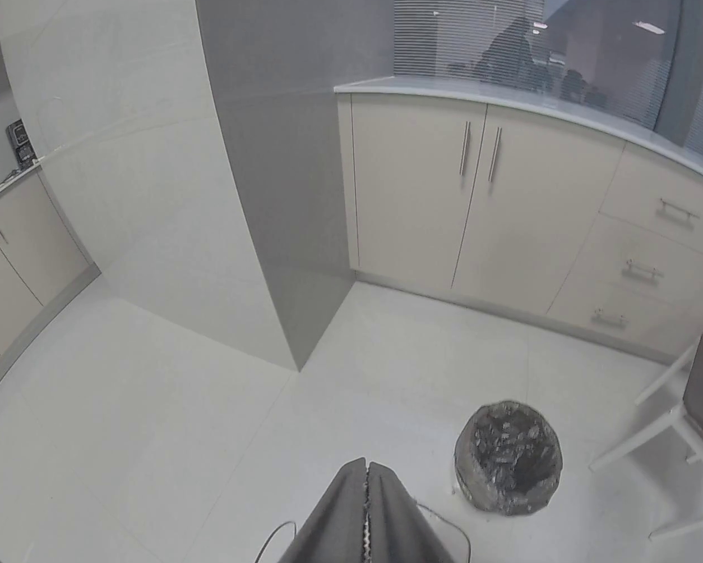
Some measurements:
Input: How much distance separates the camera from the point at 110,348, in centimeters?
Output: about 108.2 centimeters
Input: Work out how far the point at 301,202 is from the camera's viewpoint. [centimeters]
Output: about 75.8 centimeters
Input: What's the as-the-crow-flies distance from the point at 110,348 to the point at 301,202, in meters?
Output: about 1.136 meters
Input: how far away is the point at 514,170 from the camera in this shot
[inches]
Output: about 28.3 inches
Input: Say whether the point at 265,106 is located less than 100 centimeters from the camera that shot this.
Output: yes
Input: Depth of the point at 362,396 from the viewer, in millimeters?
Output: about 889 millimeters
